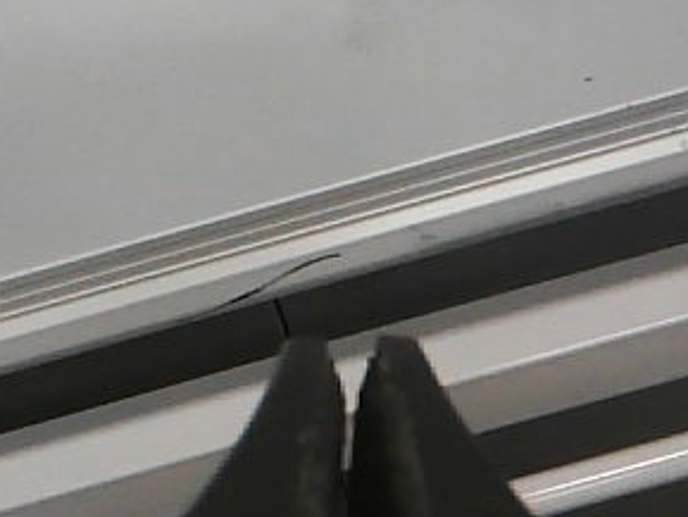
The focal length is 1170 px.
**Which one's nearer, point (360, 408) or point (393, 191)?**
point (360, 408)

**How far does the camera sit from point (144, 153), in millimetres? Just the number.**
230

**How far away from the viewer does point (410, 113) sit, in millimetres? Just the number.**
230

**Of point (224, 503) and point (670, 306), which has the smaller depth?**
point (224, 503)

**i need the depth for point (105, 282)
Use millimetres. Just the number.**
245

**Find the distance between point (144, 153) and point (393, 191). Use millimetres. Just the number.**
52

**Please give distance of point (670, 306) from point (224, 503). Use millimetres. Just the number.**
168

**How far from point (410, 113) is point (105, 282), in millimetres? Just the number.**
72

